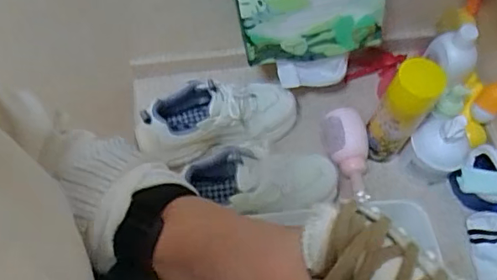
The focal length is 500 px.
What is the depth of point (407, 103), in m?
0.703
